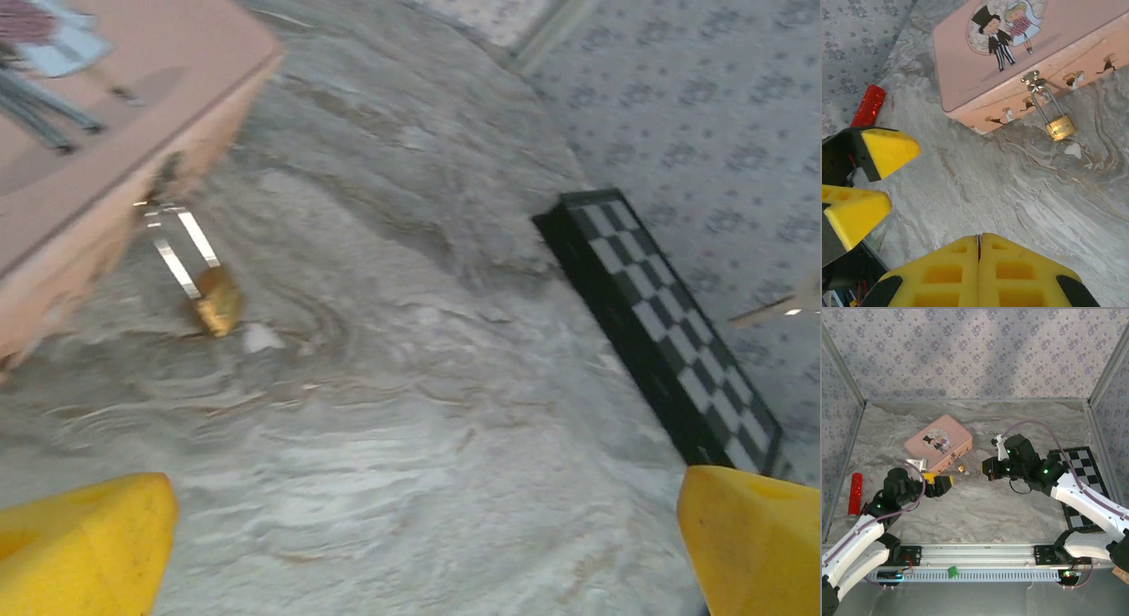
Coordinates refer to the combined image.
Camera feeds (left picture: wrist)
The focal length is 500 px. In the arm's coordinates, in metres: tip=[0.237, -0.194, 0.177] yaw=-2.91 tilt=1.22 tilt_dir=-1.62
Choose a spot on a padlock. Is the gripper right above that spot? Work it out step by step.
Padlock: pixel (215, 298)
Spot straight below the gripper: (174, 605)
Offset right in the image ≈ -0.025 m (measured parallel to the ground, though from here the point appears right of the landing spot)
Offset up in the image ≈ 0.126 m
Image right, in the arm's axes = (cos(yaw), sin(yaw)) = (cos(-2.91), sin(-2.91)) = (-0.973, -0.230)
Image up, in the arm's axes = (-sin(yaw), cos(yaw)) = (0.230, -0.973)
Move = offset right · image right + offset up · image up = -0.025 · (-0.973, -0.230) + 0.126 · (0.230, -0.973) = (0.053, -0.117) m
New position = tip + move = (0.237, -0.194) + (0.053, -0.117) = (0.290, -0.311) m
Length of the move = √(0.053² + (-0.117)²) = 0.128 m
Lined up (within 0.02 m)? 0.128 ≥ 0.02, so no
